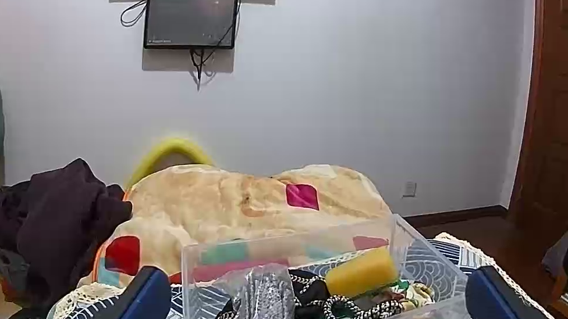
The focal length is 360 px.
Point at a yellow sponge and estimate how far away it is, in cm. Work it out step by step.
Location: (372, 271)
Edges: (328, 287), (393, 262)
Apparent span = √((393 − 328)² + (287 − 262)²) = 70 px
Physical span ≈ 6.4 cm
Depth = focal length × physical span / apparent span = 360 × 6.4 / 70 = 32.9 cm
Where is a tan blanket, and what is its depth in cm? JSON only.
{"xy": [181, 205], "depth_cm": 80.5}
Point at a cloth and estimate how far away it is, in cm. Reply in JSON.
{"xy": [55, 218], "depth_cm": 59.2}
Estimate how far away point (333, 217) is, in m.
0.859
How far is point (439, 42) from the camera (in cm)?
187.8
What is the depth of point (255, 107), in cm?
164.4
